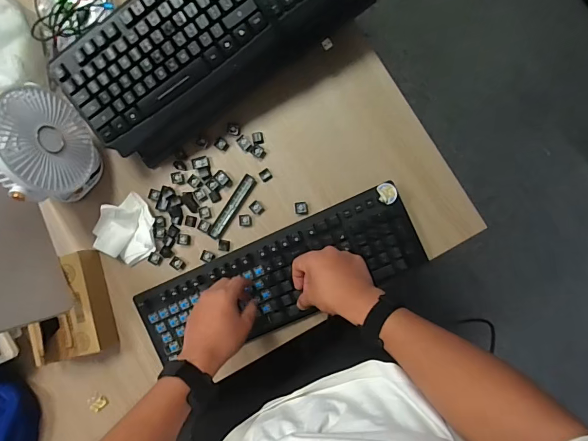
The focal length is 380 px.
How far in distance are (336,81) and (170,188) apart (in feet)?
1.058

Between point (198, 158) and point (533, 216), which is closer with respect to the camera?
point (198, 158)

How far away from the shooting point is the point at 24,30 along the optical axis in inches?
24.39

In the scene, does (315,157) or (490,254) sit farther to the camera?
(490,254)

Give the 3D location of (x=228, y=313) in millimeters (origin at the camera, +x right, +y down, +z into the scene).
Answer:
(-85, 119, 483)

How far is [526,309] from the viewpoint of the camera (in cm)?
140.9

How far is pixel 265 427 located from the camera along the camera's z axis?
1.372 feet

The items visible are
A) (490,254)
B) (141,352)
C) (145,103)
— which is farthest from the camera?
(490,254)

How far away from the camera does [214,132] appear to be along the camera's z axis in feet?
2.036

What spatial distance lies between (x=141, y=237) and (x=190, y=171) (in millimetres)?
137

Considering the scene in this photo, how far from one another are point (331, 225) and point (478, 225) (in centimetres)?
22.3

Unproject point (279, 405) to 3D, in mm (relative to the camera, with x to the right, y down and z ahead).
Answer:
(-18, 223, 454)

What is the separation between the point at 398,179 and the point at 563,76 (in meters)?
1.175

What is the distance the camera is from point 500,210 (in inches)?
56.54

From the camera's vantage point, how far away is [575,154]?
1.376m

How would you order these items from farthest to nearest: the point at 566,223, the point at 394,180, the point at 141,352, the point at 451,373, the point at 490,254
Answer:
1. the point at 490,254
2. the point at 566,223
3. the point at 141,352
4. the point at 394,180
5. the point at 451,373

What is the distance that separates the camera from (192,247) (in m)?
0.626

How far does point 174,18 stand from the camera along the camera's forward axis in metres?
0.492

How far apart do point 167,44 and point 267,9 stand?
0.142 m

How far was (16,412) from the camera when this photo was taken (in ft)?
2.001

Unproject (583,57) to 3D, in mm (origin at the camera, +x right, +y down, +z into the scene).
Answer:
(974, -548, 1268)

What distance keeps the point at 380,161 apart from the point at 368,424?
37.0 cm

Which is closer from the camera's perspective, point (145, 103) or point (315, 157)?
point (145, 103)
